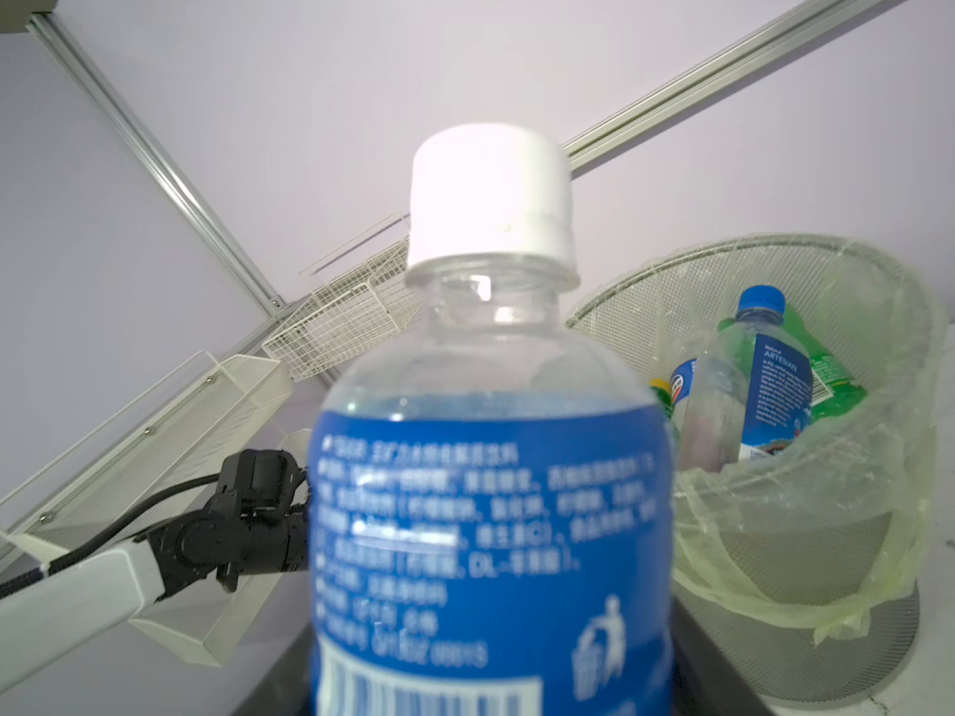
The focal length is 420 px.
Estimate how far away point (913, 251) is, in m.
0.522
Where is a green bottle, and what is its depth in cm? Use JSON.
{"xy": [836, 389], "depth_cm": 29.7}
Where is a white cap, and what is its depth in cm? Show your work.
Pixel: (475, 178)
Edge pixels: (492, 253), (503, 124)
Span in the image = sqrt((503 - 492)**2 + (253 - 124)**2) = 129 px
Physical span ~ 2.1 cm
Depth = focal length * physical span / span in the image = 420 * 2.1 / 129 = 6.8 cm
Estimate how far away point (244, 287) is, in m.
0.832
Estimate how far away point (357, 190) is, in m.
0.680
